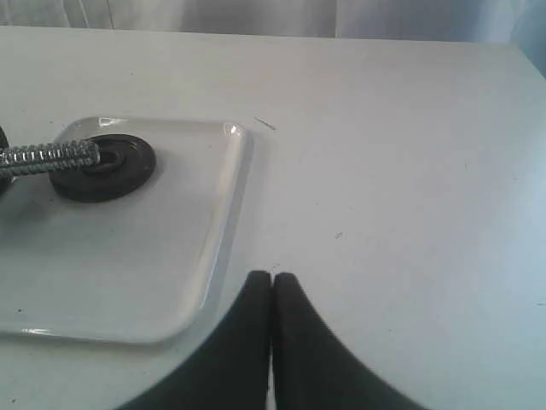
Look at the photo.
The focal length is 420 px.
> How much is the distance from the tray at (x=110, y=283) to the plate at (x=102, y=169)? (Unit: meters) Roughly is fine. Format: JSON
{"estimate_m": 0.11}
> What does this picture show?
A pale tabletop holds a light tray with a dumbbell-like object that has black round ends, and dark gripper fingers show at the bottom edge.
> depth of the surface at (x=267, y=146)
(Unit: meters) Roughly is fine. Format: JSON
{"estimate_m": 0.41}
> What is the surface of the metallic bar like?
It has a ridged, spiral texture like a screw thread or coil.
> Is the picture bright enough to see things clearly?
Yes, the scene is evenly lit and bright enough to see clearly.
